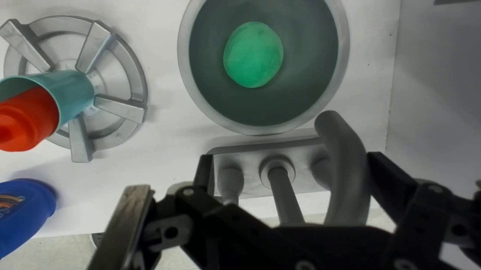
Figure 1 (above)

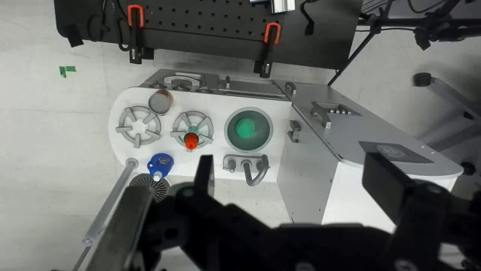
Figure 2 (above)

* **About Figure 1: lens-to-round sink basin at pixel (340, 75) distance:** 10.8 inches
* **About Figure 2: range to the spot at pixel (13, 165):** 57.2 inches
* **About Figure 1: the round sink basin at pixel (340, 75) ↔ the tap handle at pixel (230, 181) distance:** 6.2 inches
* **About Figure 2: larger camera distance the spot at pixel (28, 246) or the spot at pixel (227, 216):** the spot at pixel (28, 246)
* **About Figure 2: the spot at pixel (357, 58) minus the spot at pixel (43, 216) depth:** -10.4 inches
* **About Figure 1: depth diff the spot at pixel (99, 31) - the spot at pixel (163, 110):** -1.9 inches
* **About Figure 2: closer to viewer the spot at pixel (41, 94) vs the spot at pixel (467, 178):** the spot at pixel (41, 94)
